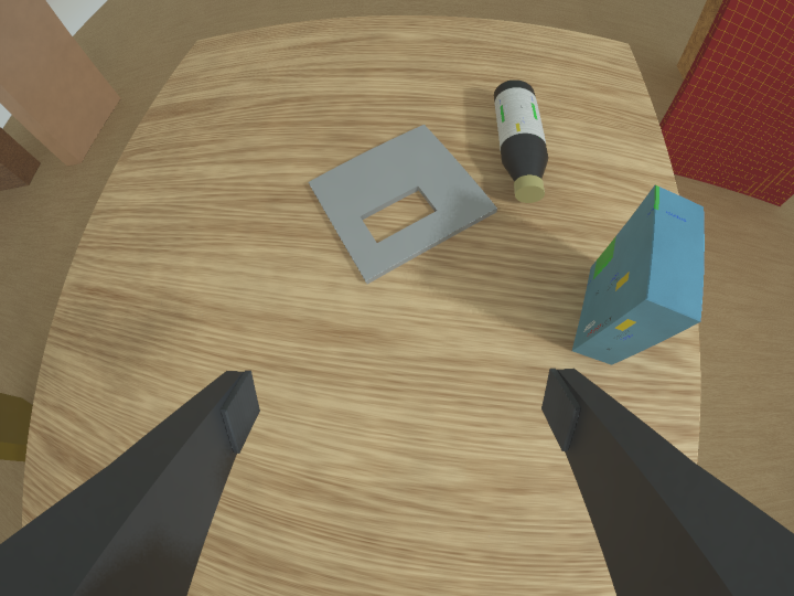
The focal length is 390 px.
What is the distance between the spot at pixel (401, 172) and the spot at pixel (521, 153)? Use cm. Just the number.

12.6

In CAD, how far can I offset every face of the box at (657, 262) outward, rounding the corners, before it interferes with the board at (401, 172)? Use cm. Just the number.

11.0

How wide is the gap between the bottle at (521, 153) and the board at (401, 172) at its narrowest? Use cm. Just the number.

2.1

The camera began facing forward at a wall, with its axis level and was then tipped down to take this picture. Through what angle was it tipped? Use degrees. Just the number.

69

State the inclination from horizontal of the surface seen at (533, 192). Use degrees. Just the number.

90

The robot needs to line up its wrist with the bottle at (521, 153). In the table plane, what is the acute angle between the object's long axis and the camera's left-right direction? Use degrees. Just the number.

86

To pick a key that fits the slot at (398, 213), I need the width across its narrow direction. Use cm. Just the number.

3.7

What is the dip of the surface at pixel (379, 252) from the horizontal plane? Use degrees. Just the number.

0

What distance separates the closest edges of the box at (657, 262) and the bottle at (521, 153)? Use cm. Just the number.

8.0

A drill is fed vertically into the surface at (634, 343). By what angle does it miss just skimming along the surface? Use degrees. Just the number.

0

